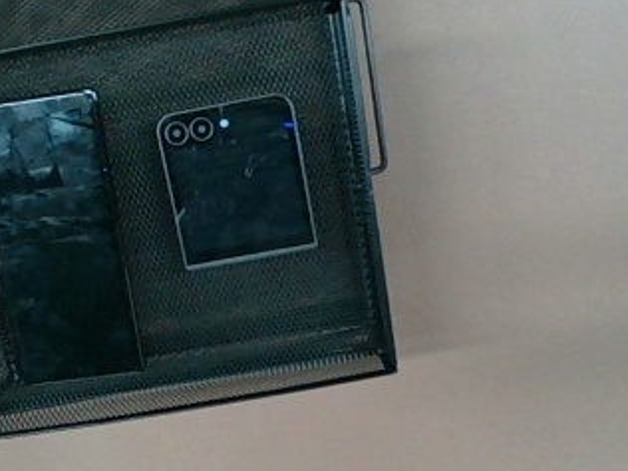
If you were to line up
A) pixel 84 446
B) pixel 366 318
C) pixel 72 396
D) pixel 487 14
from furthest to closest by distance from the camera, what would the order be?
pixel 84 446
pixel 487 14
pixel 366 318
pixel 72 396

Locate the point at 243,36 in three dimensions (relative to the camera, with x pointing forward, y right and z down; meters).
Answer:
(0.395, -0.036, -0.100)

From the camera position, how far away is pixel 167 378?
44.5 centimetres

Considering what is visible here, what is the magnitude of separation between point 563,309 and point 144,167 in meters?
0.333

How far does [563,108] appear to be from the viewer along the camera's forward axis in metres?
0.548

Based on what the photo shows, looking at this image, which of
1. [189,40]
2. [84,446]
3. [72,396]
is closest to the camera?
[189,40]

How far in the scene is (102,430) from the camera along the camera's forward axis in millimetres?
570

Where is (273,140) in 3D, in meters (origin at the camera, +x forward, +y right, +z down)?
(0.399, -0.022, -0.049)

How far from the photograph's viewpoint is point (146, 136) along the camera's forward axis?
402mm

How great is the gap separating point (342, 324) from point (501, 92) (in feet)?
0.645

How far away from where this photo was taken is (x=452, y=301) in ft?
1.862

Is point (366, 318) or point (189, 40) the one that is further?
point (366, 318)

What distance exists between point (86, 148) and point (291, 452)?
298 millimetres

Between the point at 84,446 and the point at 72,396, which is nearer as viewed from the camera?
the point at 72,396

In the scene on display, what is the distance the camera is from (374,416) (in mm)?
580

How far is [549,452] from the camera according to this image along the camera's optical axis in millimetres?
594

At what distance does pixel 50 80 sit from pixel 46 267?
0.098 metres

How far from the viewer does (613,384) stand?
0.587 meters

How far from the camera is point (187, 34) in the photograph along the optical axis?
15.42 inches

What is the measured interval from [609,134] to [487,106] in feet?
0.289

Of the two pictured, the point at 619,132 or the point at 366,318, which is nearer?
the point at 366,318

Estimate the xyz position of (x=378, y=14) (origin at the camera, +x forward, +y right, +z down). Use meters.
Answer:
(0.531, 0.042, -0.148)

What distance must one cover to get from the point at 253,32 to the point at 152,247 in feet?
0.410
